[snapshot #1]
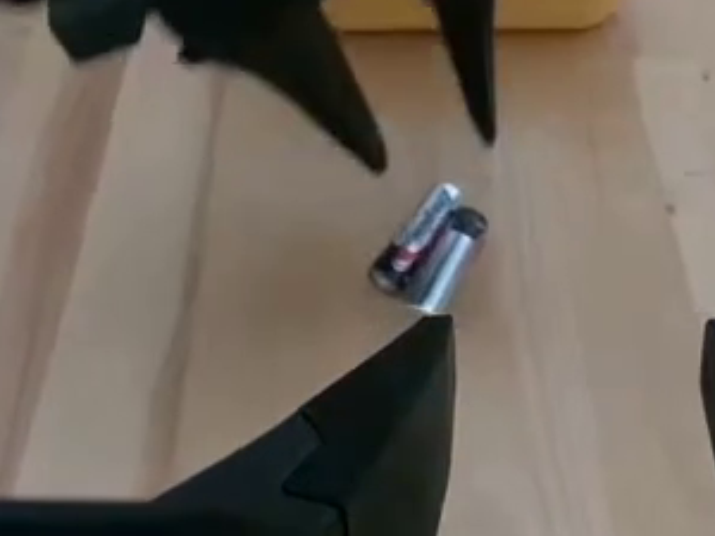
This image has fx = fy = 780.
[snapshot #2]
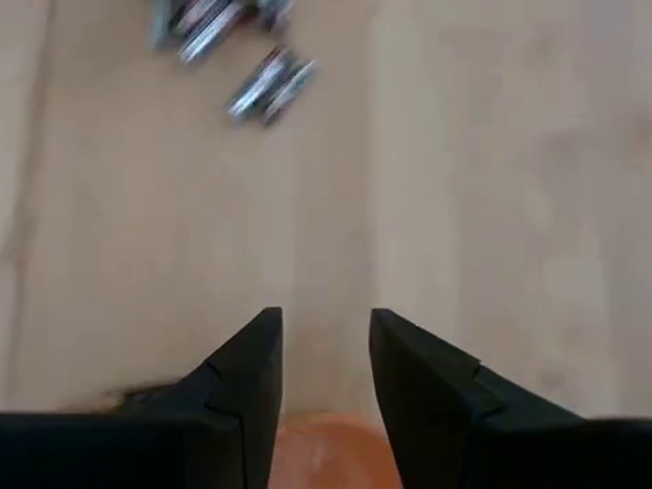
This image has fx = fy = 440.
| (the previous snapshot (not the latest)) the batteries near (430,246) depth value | 29.7 cm |
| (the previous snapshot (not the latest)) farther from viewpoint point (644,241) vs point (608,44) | point (608,44) |
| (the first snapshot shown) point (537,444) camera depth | 25.7 cm |
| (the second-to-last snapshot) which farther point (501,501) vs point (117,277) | point (117,277) |
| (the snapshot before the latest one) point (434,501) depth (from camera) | 9.0 cm |
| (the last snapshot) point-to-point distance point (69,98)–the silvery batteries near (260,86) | 10.7 cm |
